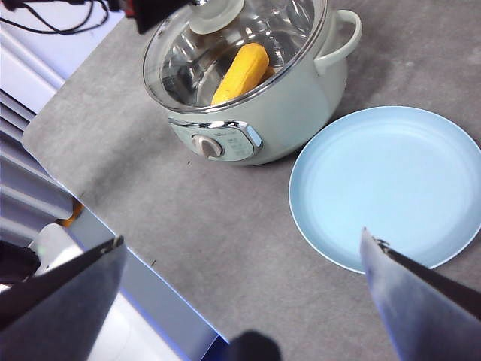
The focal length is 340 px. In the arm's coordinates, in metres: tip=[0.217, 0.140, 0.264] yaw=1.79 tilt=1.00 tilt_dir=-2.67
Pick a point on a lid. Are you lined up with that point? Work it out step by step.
Lid: pixel (285, 30)
Where the gripper would land if lowered vertically: (336, 341)
Gap right in the picture ≈ -0.006 m
Gap up in the picture ≈ 0.383 m
Picture right, in the arm's axes = (cos(yaw), sin(yaw)) = (cos(1.79), sin(1.79)) = (-0.217, 0.976)
Picture up, in the arm's axes = (-sin(yaw), cos(yaw)) = (-0.976, -0.217)
Move = gap right × picture right + gap up × picture up = -0.006 × (-0.217, 0.976) + 0.383 × (-0.976, -0.217) = (-0.373, -0.089) m
Target = tip + move = (0.217, 0.140) + (-0.373, -0.089) = (-0.156, 0.051) m
Distance to move = √((-0.373)² + (-0.089)²) = 0.383 m
Lined up (within 0.02 m)? 0.383 ≥ 0.02, so no
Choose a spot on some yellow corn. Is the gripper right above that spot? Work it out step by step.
Yellow corn: pixel (240, 71)
Where the gripper would land if lowered vertically: (336, 341)
Gap right in the picture ≈ -0.067 m
Gap up in the picture ≈ 0.310 m
Picture right, in the arm's axes = (cos(yaw), sin(yaw)) = (cos(1.79), sin(1.79)) = (-0.217, 0.976)
Picture up, in the arm's axes = (-sin(yaw), cos(yaw)) = (-0.976, -0.217)
Move = gap right × picture right + gap up × picture up = -0.067 × (-0.217, 0.976) + 0.310 × (-0.976, -0.217) = (-0.288, -0.133) m
Target = tip + move = (0.217, 0.140) + (-0.288, -0.133) = (-0.071, 0.007) m
Distance to move = √((-0.288)² + (-0.133)²) = 0.317 m
Lined up (within 0.02 m)? 0.317 ≥ 0.02, so no
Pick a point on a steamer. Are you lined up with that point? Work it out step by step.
Steamer: pixel (293, 113)
Where the gripper would land if lowered vertically: (336, 341)
Gap right in the picture ≈ -0.004 m
Gap up in the picture ≈ 0.220 m
Picture right, in the arm's axes = (cos(yaw), sin(yaw)) = (cos(1.79), sin(1.79)) = (-0.217, 0.976)
Picture up, in the arm's axes = (-sin(yaw), cos(yaw)) = (-0.976, -0.217)
Move = gap right × picture right + gap up × picture up = -0.004 × (-0.217, 0.976) + 0.220 × (-0.976, -0.217) = (-0.214, -0.052) m
Target = tip + move = (0.217, 0.140) + (-0.214, -0.052) = (0.003, 0.088) m
Distance to move = √((-0.214)² + (-0.052)²) = 0.220 m
Lined up (within 0.02 m)? 0.220 ≥ 0.02, so no
